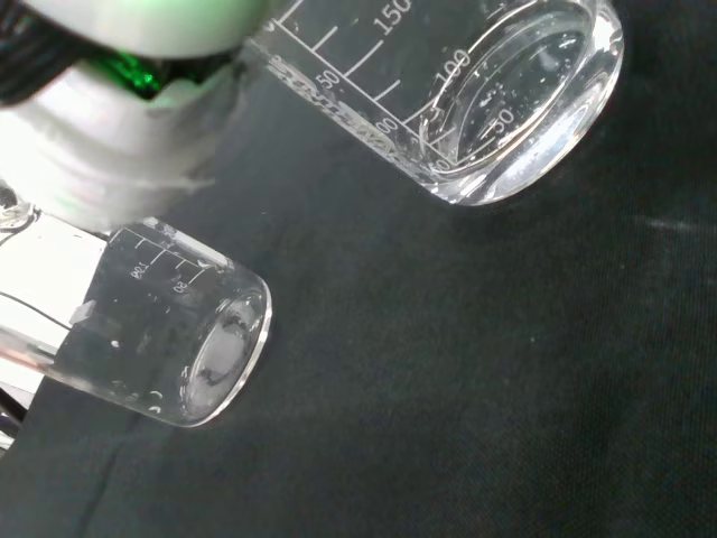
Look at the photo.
The camera is separated from the spot at <103, 291> by 214 mm.
Depth-wise, of the spot at <320, 261> and the spot at <410, 316>, the nearer is the spot at <410, 316>.
The vector from the spot at <697, 196> to the spot at <320, 261> has a length of 134 mm.
The distance from the camera to the spot at <697, 196> is 127 mm.
Ranking the spot at <340, 286> and the spot at <583, 128> by depth, the farther comes out as the spot at <340, 286>.
The spot at <373, 112> appears at a camera distance of 155 mm.
